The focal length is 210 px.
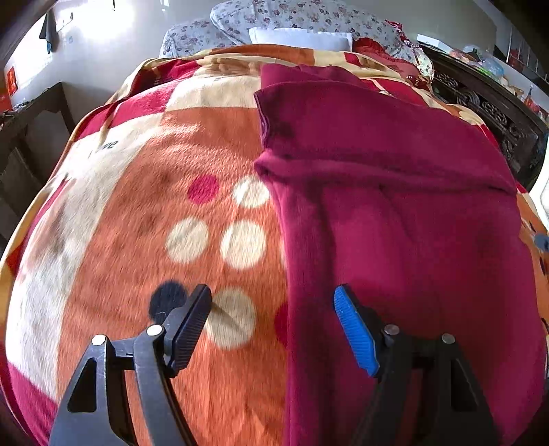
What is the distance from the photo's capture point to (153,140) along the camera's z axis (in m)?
0.193

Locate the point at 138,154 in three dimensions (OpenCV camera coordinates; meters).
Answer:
(-0.143, -0.081, 0.180)

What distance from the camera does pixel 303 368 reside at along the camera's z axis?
9.2 centimetres

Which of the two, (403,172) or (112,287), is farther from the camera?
(403,172)

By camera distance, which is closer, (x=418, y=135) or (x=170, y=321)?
(x=170, y=321)

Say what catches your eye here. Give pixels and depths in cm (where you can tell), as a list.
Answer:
- dark table [35, 111]
- white pillow [302, 35]
- magenta fleece garment [394, 205]: 15.3 cm
- dark carved headboard [490, 113]

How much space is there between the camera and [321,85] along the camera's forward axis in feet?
0.574

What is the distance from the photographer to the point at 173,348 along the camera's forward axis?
0.208ft

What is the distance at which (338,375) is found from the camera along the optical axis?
90mm

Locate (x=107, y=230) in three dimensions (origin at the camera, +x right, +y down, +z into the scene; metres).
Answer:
(-0.136, -0.001, 0.135)

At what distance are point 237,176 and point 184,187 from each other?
1.90 inches

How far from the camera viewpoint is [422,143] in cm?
16.5

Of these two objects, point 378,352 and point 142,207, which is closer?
point 378,352

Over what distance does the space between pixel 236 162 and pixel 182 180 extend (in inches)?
2.09

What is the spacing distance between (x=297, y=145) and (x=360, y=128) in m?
0.065

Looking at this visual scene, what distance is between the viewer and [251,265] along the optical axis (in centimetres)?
13.6

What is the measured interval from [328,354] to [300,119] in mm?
187

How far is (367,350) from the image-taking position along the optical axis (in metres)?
0.067
